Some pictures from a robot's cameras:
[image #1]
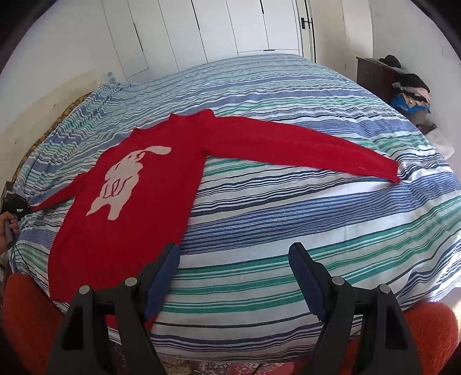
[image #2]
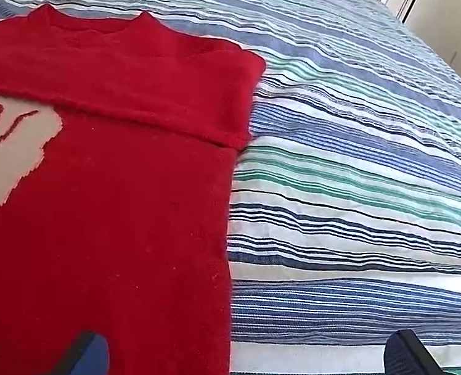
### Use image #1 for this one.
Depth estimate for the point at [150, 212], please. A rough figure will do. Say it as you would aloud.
twenty-two centimetres

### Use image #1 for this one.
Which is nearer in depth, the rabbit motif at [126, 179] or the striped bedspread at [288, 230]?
the striped bedspread

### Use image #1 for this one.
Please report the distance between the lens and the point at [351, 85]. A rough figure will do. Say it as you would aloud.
forty-five centimetres

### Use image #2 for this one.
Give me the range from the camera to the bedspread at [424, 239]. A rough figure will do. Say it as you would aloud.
twenty-six centimetres

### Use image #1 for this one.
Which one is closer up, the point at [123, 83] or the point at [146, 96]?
the point at [146, 96]

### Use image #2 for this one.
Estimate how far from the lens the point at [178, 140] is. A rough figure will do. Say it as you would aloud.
twenty-seven centimetres

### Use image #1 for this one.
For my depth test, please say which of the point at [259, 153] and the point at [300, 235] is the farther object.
the point at [259, 153]

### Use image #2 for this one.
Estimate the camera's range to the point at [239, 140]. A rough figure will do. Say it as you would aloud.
twenty-nine centimetres

